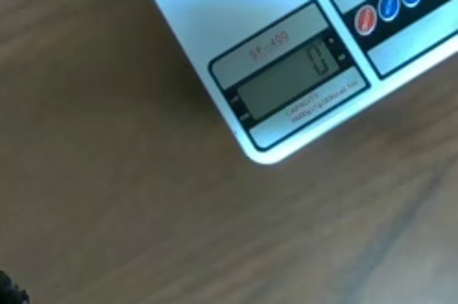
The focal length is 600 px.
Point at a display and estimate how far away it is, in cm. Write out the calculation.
Pixel: (307, 67)
Edges: (246, 104), (329, 53)
Size in pixels = sqrt((329 - 246)**2 + (104 - 53)**2) = 97 px
Physical size ~ 5.1 cm
Depth = focal length * physical size / size in pixels = 600 * 5.1 / 97 = 31.5 cm
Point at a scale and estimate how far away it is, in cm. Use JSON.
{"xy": [320, 11], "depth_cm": 31.5}
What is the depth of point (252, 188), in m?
0.320
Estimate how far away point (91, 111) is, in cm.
33.5
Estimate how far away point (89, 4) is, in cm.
34.9
